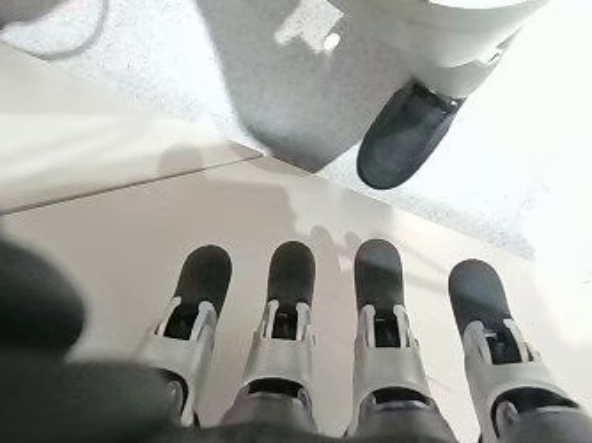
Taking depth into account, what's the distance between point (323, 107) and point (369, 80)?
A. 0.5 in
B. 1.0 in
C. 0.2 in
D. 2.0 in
D
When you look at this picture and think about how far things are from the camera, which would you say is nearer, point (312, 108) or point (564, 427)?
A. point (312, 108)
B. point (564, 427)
B
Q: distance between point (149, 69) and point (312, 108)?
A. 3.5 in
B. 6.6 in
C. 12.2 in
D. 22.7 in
B
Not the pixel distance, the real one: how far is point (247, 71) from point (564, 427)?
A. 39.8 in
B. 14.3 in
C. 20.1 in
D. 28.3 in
C
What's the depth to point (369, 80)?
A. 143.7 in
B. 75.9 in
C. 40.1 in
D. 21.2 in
D
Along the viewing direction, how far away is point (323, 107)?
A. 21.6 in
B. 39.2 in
A
